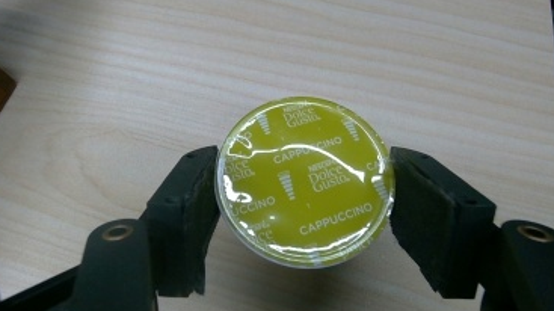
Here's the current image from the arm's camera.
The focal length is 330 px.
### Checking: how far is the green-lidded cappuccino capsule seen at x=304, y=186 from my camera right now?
About 81 mm.

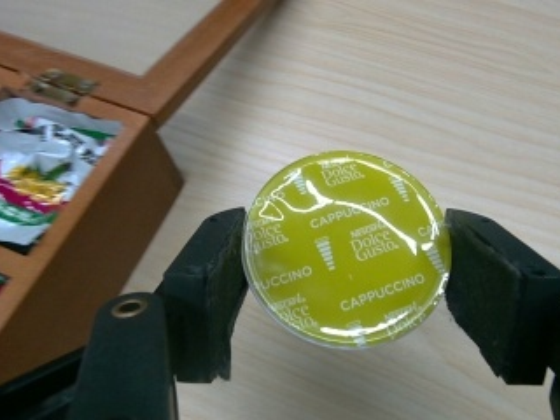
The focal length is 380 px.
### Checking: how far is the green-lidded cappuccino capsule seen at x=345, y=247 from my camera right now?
About 80 mm.

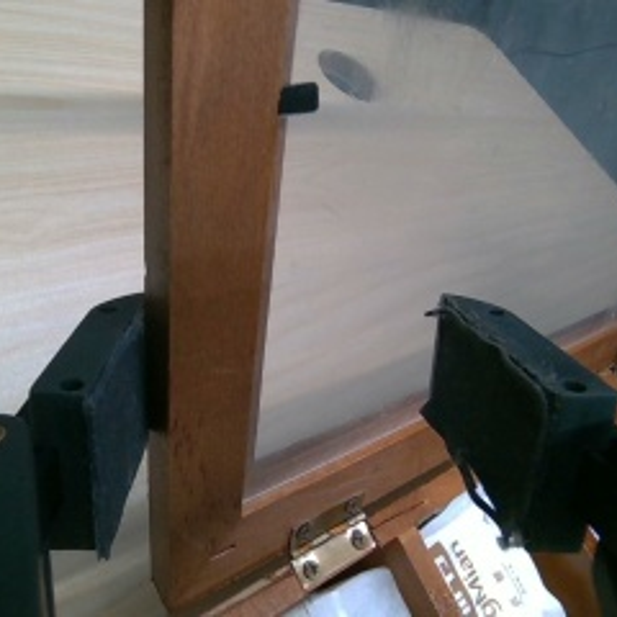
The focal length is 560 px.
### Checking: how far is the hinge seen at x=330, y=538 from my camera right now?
About 136 mm.

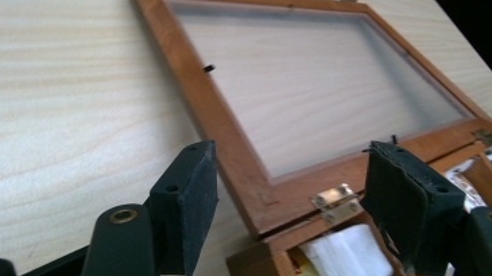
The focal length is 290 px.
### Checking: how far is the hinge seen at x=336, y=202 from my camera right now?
About 138 mm.

